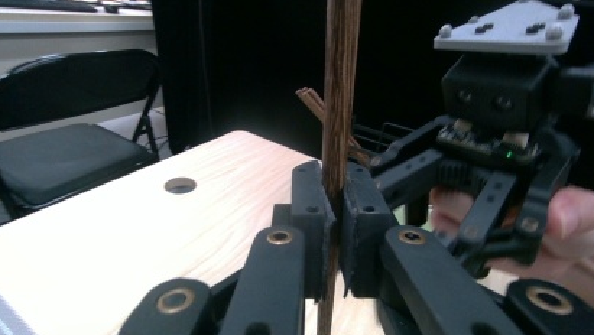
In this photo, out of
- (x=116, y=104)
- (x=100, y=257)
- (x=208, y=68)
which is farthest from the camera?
(x=208, y=68)

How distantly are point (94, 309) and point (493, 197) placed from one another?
1.198 ft

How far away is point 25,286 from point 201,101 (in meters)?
1.364

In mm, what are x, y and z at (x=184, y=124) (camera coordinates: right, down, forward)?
(-578, -219, 1608)

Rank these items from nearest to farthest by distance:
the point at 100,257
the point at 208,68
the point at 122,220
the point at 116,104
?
1. the point at 100,257
2. the point at 122,220
3. the point at 116,104
4. the point at 208,68

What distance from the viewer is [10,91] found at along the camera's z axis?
62.7 centimetres

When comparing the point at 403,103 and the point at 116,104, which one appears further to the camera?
the point at 403,103

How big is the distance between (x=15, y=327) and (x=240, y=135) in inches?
19.55

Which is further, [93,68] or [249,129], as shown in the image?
[249,129]

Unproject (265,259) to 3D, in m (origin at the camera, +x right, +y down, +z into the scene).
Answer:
(-0.006, 0.019, 0.063)

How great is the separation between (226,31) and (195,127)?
519 mm

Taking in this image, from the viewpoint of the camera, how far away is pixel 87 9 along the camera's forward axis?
1.387 meters

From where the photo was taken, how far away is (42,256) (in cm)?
36.1

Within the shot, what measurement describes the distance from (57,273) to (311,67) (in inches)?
43.63

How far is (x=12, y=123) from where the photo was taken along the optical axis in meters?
0.684

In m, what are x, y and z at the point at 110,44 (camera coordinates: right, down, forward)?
(-0.868, -0.576, 1.451)

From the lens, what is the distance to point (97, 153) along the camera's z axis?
0.971m

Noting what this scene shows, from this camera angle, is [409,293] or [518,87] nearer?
[409,293]

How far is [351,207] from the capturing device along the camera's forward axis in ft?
0.270

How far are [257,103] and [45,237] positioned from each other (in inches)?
46.10

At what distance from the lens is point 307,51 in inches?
49.27

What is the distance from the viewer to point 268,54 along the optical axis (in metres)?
1.349

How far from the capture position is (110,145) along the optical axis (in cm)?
102.9
